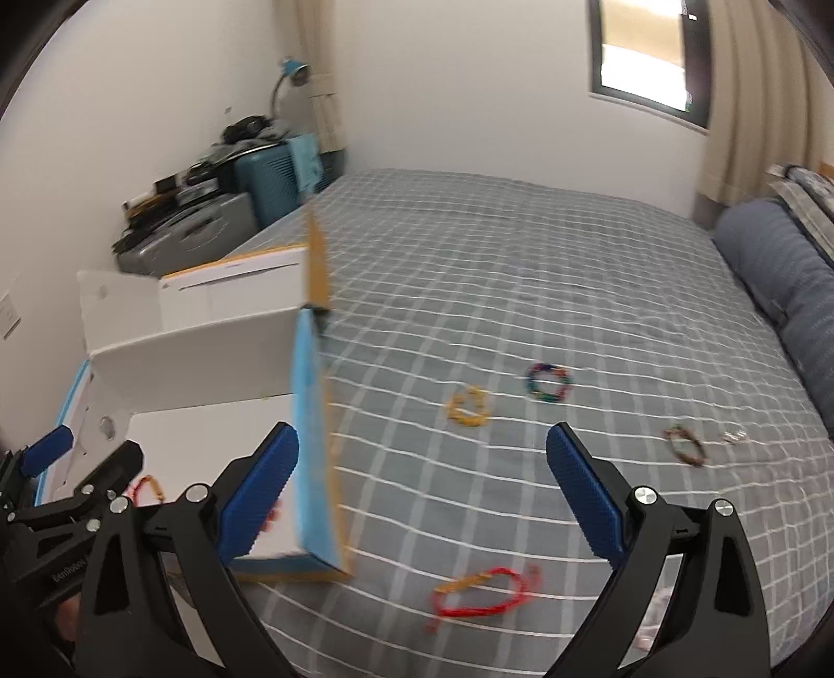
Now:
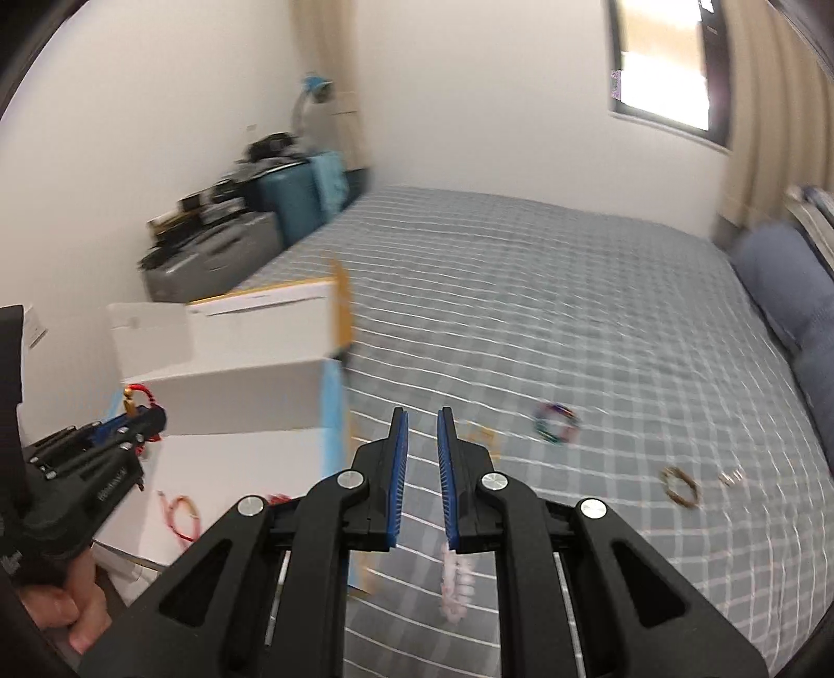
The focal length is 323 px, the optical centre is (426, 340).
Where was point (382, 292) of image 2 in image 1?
[360, 264]
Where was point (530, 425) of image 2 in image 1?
[521, 384]
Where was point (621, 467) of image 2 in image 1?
[621, 426]
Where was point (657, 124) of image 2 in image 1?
[636, 105]
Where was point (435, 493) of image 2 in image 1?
[423, 458]
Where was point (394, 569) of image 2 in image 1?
[382, 546]
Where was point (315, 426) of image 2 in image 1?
[287, 393]
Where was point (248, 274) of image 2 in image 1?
[222, 254]
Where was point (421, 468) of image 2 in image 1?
[405, 431]
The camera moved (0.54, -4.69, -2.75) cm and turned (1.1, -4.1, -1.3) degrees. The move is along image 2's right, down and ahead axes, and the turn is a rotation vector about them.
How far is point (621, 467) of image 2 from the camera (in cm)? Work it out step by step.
Same point in image 1: (621, 426)
Lens distortion: too large to triangulate
Estimated depth: about 32.6 cm
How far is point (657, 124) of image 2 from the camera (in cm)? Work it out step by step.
Same point in image 1: (636, 105)
Lens distortion: too large to triangulate
Estimated depth: about 69.8 cm
